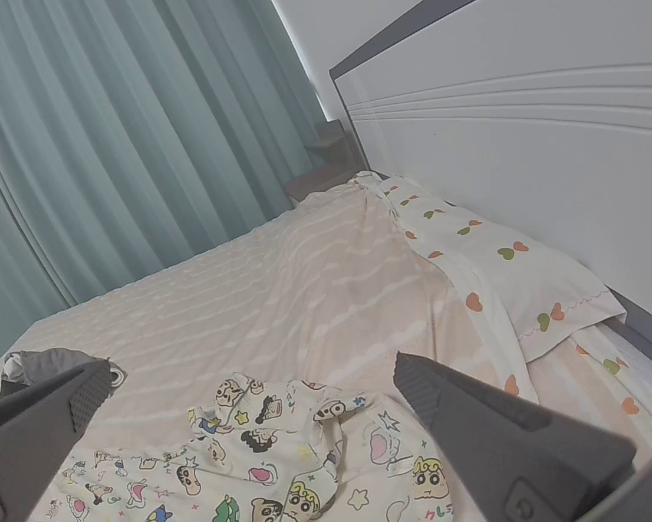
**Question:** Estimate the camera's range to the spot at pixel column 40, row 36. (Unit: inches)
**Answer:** around 31.4 in

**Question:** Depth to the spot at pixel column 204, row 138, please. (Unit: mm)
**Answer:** around 1297 mm

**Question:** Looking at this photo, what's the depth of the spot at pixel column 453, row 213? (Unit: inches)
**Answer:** around 22.4 in

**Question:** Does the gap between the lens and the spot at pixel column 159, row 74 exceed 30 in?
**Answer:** yes

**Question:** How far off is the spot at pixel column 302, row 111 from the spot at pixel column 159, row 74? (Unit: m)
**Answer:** around 0.742 m

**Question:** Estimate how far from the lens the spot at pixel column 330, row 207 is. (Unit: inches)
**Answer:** around 32.2 in

